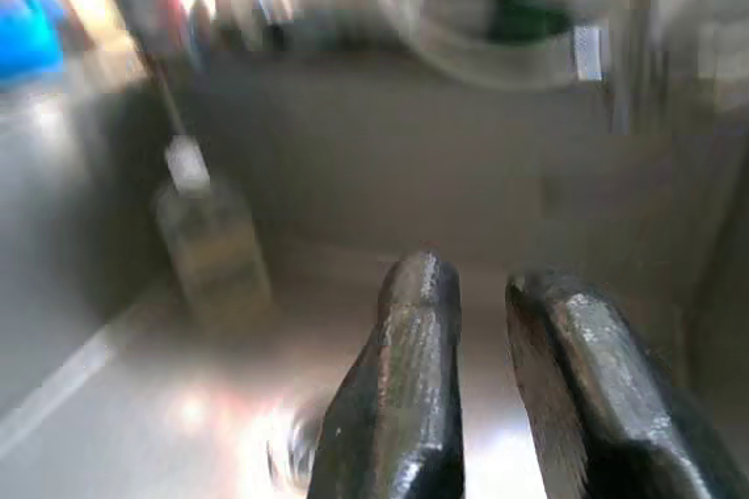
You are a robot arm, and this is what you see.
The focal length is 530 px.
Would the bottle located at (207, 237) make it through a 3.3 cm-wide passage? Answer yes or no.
no
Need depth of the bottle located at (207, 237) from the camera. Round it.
about 46 cm
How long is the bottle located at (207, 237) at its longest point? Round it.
about 20 cm
